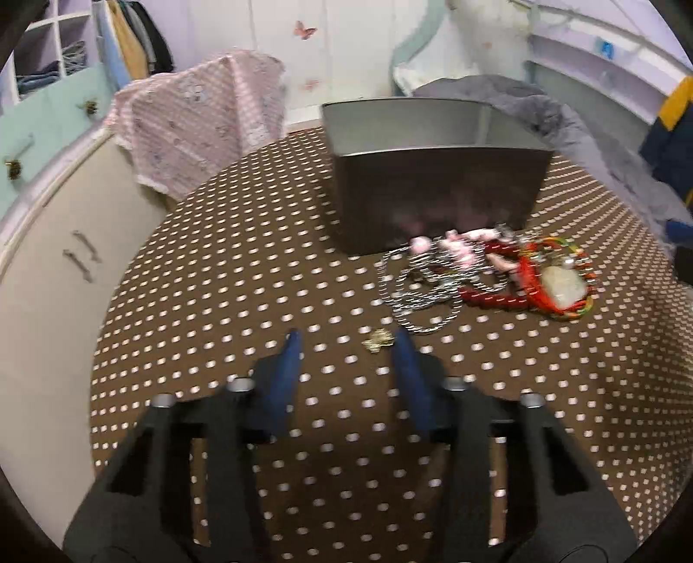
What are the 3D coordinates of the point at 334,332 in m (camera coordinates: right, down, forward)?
(-0.007, 0.032, 0.131)

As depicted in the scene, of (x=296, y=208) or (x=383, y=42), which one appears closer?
(x=296, y=208)

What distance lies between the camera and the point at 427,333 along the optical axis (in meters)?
0.12

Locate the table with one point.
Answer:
[216, 303]

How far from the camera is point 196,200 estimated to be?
8.72 inches

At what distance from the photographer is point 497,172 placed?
12.7 centimetres

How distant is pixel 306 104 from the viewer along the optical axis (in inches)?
53.74

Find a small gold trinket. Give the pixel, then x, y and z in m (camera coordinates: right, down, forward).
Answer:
(377, 341), at (0.014, 0.035, 0.125)

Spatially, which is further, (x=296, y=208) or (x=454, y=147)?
(x=296, y=208)

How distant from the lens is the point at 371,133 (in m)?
0.19

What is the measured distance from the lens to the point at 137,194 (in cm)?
69.8

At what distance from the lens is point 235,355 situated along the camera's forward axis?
0.407ft

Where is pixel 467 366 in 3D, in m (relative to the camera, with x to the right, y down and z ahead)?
(0.057, 0.047, 0.113)

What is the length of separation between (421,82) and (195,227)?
4.960ft

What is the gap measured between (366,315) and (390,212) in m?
0.06

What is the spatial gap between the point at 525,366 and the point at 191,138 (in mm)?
992

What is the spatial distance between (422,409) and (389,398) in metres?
0.04

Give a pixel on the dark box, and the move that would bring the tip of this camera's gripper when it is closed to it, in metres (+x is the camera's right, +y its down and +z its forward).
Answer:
[438,194], offset (0.049, -0.075, 0.004)

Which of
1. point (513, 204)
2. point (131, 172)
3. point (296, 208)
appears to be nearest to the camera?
point (513, 204)

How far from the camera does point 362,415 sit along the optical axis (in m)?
0.10
